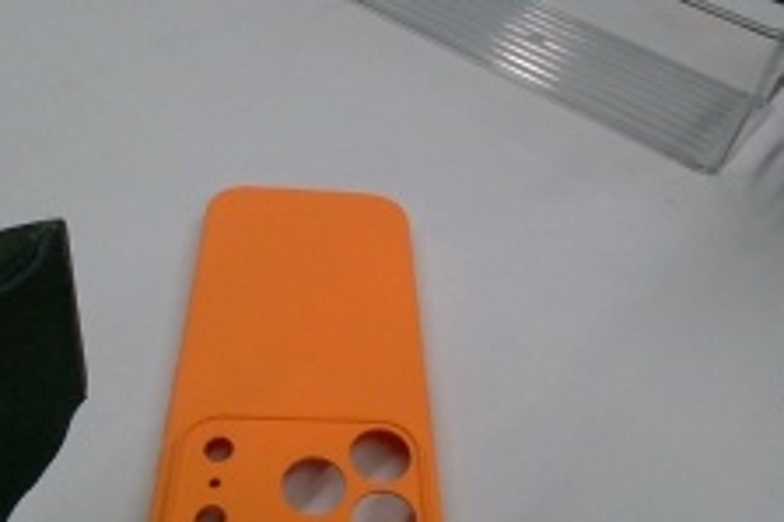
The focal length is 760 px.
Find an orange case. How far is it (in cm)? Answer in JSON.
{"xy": [295, 520], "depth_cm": 19.2}
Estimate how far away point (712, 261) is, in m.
0.311
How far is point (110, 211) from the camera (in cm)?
28.8
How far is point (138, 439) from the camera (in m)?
0.218
